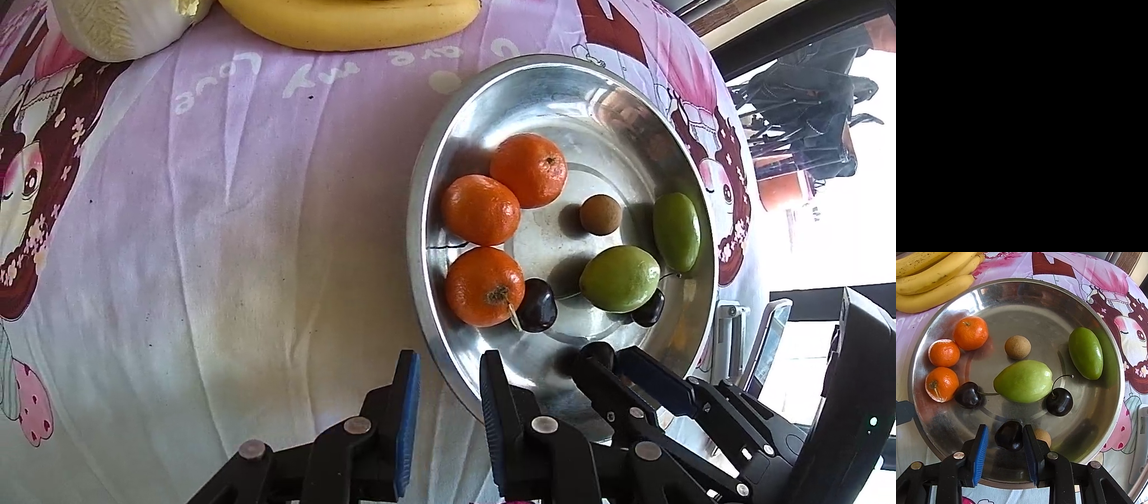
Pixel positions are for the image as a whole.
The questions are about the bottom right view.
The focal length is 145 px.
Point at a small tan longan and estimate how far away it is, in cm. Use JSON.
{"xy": [1017, 347], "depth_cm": 14.5}
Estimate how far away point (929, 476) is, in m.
0.062
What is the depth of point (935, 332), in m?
0.158
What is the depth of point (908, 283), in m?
0.148
